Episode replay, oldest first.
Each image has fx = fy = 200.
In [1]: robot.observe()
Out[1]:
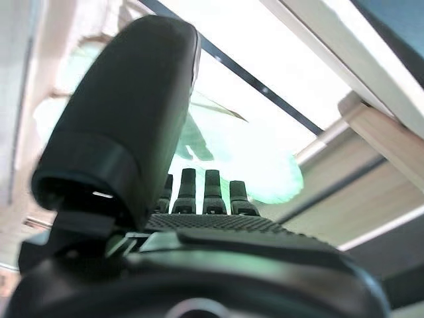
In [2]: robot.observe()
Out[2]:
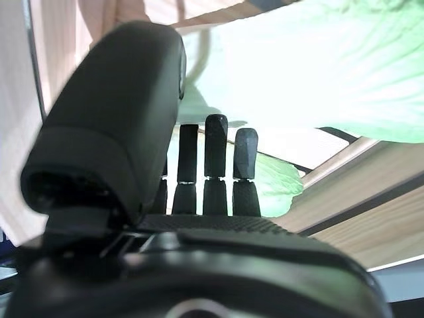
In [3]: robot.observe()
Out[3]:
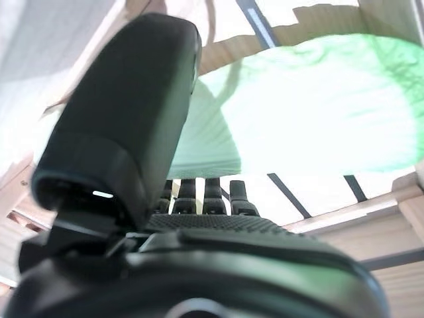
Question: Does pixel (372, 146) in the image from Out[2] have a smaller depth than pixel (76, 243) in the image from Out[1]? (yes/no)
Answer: No

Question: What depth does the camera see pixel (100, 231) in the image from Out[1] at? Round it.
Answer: 5 cm

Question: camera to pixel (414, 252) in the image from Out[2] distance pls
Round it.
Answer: 21 cm

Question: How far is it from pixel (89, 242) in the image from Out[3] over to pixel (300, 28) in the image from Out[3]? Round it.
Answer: 20 cm

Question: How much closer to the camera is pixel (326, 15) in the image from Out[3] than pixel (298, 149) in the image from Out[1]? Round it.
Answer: 16 cm

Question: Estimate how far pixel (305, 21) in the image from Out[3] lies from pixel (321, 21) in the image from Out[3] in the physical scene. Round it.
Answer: 1 cm

